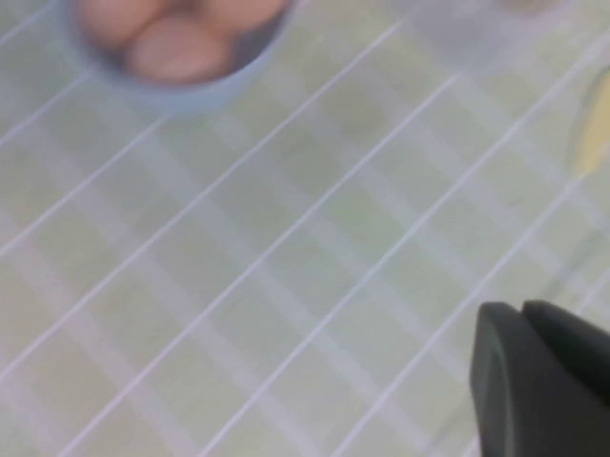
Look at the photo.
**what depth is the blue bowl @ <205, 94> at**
About 0.314m.

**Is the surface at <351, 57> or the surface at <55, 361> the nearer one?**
The surface at <55, 361> is nearer the lens.

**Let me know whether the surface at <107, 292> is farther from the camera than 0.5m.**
No.

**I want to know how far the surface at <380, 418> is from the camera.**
About 0.290m.

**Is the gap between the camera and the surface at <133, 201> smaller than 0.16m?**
No.

